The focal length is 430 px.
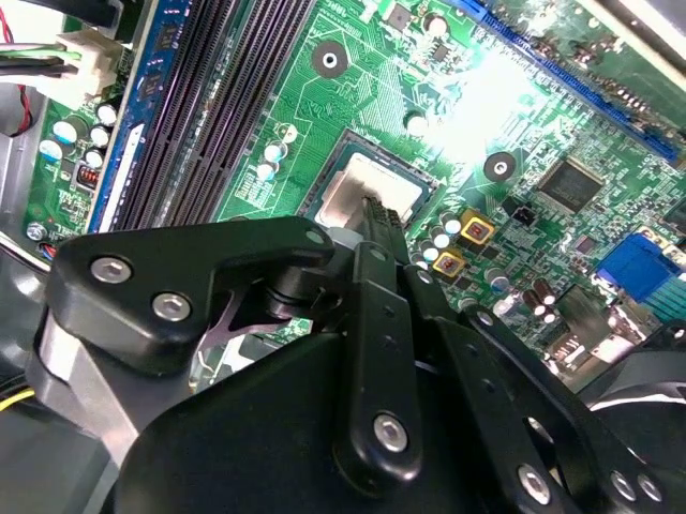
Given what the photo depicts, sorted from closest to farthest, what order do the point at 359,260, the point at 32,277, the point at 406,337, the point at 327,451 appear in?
the point at 327,451, the point at 406,337, the point at 359,260, the point at 32,277

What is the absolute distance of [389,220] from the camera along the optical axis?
15.8cm

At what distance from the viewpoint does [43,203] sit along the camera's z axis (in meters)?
0.172

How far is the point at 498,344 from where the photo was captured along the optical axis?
0.367 ft

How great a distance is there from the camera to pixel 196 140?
15.4cm

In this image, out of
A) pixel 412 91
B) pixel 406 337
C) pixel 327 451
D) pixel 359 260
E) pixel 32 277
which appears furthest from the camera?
pixel 32 277

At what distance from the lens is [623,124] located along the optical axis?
146 mm

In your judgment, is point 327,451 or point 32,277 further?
point 32,277

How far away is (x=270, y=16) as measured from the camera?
0.134 metres

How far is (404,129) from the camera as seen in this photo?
0.156 meters

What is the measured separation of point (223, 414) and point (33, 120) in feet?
0.522

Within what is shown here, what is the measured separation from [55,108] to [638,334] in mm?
238

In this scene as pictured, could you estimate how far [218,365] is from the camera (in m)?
0.192

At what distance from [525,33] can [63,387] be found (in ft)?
0.466

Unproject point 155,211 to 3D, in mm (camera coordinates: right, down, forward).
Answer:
(-75, -17, 170)

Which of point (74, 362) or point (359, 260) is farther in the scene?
point (359, 260)

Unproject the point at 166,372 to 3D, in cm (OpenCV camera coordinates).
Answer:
(-3.0, 2.0, 7.1)

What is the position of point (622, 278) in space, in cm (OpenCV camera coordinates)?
(11.7, 1.0, 17.5)

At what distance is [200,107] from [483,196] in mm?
113

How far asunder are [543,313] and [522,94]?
0.313ft

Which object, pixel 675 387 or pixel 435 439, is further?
pixel 675 387

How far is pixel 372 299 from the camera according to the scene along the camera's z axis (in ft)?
0.312

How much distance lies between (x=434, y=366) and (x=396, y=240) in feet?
0.199
